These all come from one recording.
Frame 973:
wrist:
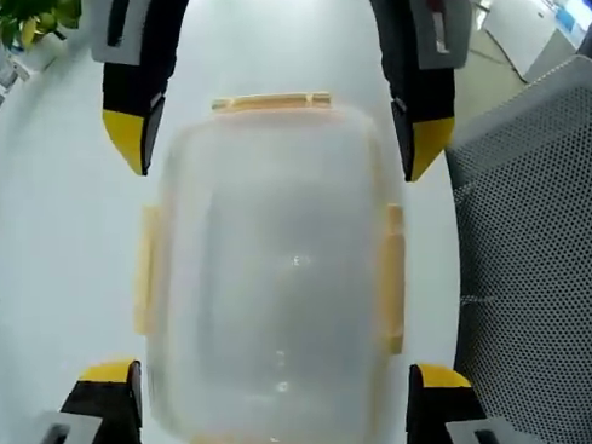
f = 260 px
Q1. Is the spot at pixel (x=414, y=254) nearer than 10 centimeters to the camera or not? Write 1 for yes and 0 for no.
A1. 0

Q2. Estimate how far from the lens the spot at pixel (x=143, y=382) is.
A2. It's roughly 15.6 centimeters from the lens.

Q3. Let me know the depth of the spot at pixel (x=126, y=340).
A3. That's 16.7 centimeters.

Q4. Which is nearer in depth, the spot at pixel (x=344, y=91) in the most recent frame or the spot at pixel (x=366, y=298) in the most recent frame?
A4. The spot at pixel (x=366, y=298) in the most recent frame is the nearer one.

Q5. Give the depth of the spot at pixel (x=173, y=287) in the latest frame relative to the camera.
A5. Somewhere near 17.8 centimeters.

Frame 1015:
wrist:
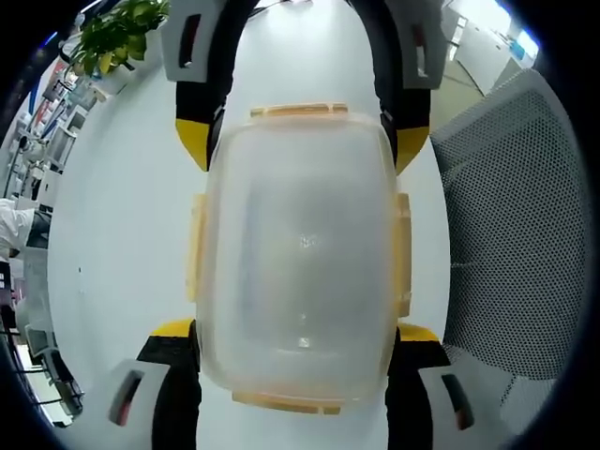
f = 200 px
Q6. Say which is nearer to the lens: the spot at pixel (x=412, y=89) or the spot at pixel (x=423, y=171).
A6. That's the spot at pixel (x=412, y=89).

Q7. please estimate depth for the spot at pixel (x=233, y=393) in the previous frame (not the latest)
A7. 15.3 centimeters from the camera.

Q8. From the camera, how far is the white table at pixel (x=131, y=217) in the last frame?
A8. It's 21.4 centimeters away.

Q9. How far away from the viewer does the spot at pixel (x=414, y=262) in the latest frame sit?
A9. Depth: 15.5 centimeters.

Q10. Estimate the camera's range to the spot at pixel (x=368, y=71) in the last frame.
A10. Looks like 20.1 centimeters.

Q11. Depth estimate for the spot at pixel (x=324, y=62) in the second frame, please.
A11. I'd say 21.4 centimeters.

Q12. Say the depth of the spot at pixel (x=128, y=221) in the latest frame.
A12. Around 21.4 centimeters.

